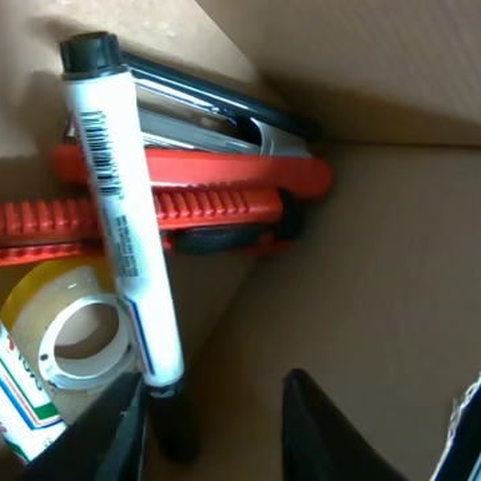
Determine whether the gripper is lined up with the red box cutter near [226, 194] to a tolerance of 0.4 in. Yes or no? No.
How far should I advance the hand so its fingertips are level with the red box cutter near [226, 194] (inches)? 2.6 in.
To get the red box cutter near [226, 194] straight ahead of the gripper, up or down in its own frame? Up.
